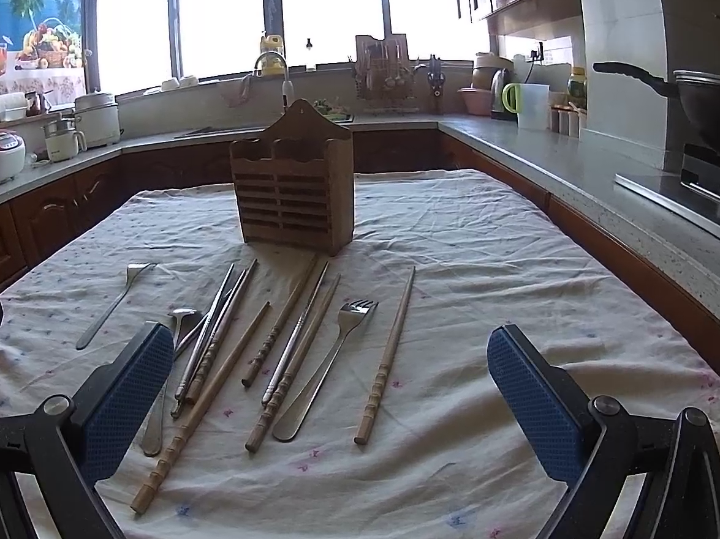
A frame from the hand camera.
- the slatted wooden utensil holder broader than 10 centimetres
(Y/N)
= Y
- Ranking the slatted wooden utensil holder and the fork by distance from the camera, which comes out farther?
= slatted wooden utensil holder
